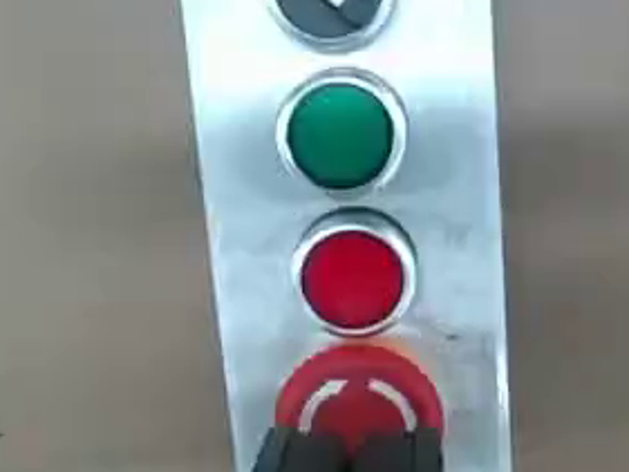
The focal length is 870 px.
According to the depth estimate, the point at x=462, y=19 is 192 mm from the camera.
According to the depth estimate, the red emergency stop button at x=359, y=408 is 194 mm from the camera.
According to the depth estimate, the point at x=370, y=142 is 193 mm from the camera.
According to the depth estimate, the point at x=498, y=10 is 256 mm from the camera.
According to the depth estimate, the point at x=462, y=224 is 203 mm from the camera.
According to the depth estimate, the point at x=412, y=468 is 133 mm from the camera.
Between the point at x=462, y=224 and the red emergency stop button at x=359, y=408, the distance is 49 mm.
